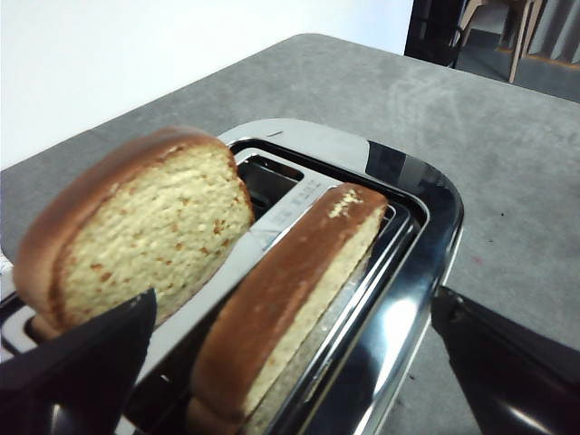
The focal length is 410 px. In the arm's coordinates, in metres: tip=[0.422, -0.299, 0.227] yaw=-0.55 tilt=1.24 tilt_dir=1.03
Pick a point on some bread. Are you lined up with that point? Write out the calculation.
Bread: at (145, 245)
Going straight down, the gripper lands at: (296, 301)
Gap right in the picture ≈ -0.061 m
Gap up in the picture ≈ 0.036 m
Picture right, in the arm's axes = (cos(yaw), sin(yaw)) = (cos(-0.55), sin(-0.55)) = (0.853, -0.523)
Picture up, in the arm's axes = (-sin(yaw), cos(yaw)) = (0.523, 0.853)
Move = gap right · picture right + gap up · picture up = -0.061 · (0.853, -0.523) + 0.036 · (0.523, 0.853) = (-0.033, 0.063) m
New position = tip + move = (0.422, -0.299) + (-0.033, 0.063) = (0.389, -0.236) m
Length of the move = √((-0.033)² + 0.063²) = 0.071 m
Lined up (within 0.02 m)? 0.071 ≥ 0.02, so no
